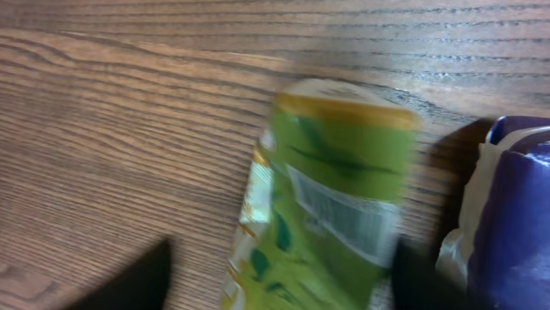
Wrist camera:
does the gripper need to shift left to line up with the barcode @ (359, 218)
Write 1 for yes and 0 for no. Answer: 0
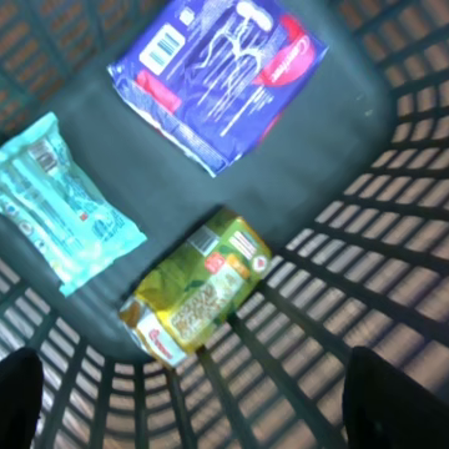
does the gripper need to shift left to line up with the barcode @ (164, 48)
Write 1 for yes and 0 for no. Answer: 1
